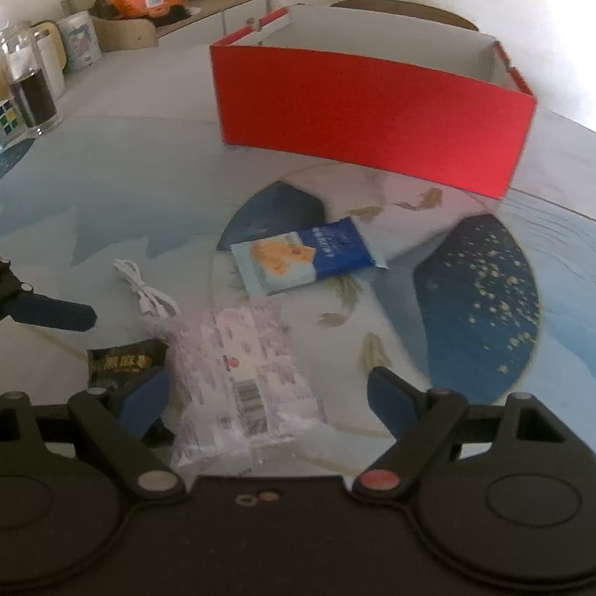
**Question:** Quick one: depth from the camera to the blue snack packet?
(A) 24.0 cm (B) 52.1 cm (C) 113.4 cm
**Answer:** A

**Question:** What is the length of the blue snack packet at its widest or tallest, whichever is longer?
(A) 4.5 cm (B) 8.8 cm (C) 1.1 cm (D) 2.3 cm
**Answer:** B

